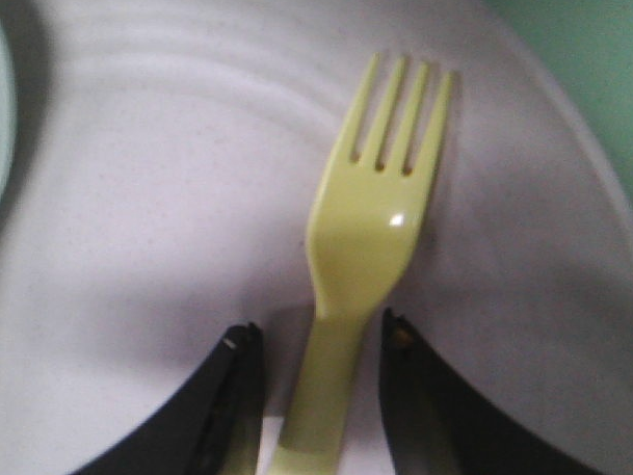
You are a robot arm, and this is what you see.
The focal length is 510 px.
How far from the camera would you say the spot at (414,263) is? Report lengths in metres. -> about 0.125 m
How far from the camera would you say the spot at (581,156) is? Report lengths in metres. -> about 0.095 m
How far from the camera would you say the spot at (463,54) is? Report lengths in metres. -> about 0.103 m
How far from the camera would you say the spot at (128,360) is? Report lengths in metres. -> about 0.135 m
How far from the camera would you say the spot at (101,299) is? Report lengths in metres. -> about 0.132 m
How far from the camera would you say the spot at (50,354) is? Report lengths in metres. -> about 0.136 m
